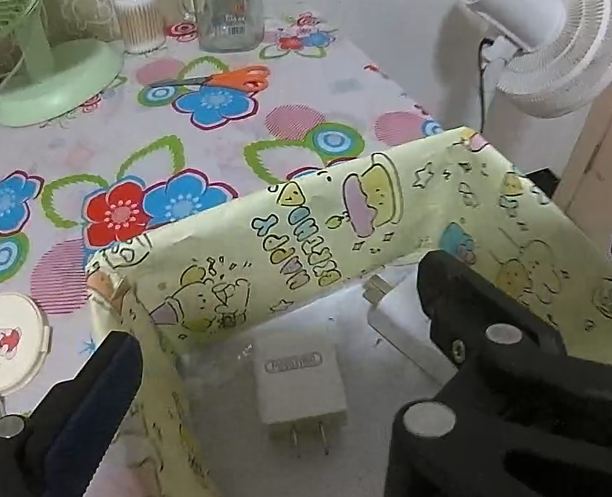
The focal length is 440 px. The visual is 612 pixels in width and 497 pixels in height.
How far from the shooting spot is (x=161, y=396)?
159 millimetres

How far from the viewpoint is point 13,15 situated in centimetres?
28.6

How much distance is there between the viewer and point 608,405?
0.170 ft

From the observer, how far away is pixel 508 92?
62.5cm

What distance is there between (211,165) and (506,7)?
0.494 m

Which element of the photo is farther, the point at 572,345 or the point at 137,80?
the point at 137,80

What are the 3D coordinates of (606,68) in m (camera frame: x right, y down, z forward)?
(0.438, -0.252, 0.479)

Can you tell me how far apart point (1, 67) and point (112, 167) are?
0.340 metres

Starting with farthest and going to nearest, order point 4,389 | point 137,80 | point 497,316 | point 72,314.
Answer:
point 137,80
point 72,314
point 4,389
point 497,316

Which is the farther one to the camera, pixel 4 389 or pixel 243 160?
pixel 243 160

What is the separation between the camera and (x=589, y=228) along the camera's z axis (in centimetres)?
118.1

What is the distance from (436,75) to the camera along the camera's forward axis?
781 millimetres

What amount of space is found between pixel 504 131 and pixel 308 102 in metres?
0.855

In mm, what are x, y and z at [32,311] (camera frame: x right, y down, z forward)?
(-176, 44, 240)

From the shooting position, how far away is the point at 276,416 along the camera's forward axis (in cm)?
18.3

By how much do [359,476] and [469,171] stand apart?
165 millimetres

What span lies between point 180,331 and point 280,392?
0.189 ft

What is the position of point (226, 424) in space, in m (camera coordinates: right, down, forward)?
(-0.040, 0.089, 0.205)

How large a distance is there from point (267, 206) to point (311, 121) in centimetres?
21.6

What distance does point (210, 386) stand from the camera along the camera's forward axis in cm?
21.6

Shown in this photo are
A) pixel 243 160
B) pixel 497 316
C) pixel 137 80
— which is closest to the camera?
pixel 497 316

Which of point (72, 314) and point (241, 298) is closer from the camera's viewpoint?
point (241, 298)

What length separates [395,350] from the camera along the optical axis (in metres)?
0.229
